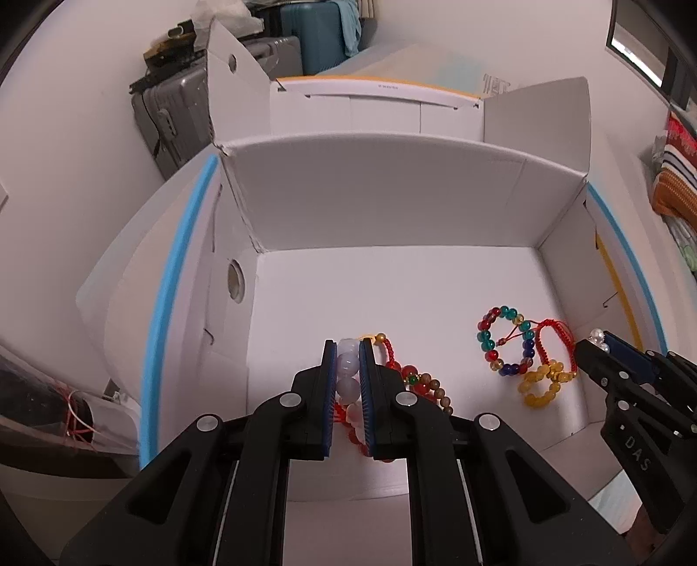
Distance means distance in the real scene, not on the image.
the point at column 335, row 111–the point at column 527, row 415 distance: 17 in
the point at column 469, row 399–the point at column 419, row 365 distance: 2 in
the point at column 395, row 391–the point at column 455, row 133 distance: 17 in
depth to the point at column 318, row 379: 4 in
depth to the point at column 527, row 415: 7 in
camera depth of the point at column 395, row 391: 3 in
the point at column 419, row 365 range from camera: 8 in
